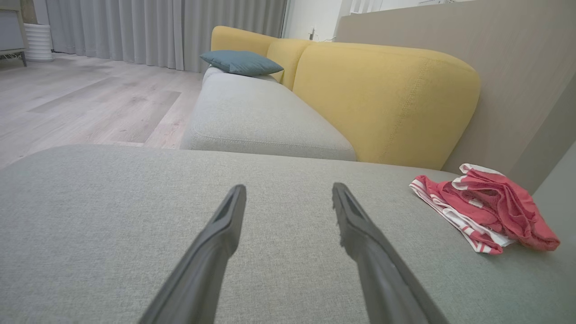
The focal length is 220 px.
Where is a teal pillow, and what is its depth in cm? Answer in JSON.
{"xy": [239, 62], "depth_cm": 158.3}
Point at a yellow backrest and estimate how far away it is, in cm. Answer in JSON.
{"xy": [394, 95], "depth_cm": 67.2}
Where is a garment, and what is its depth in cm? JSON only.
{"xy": [480, 201], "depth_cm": 37.1}
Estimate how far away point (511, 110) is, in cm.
63.2
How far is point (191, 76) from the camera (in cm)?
300.2
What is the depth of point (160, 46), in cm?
310.0
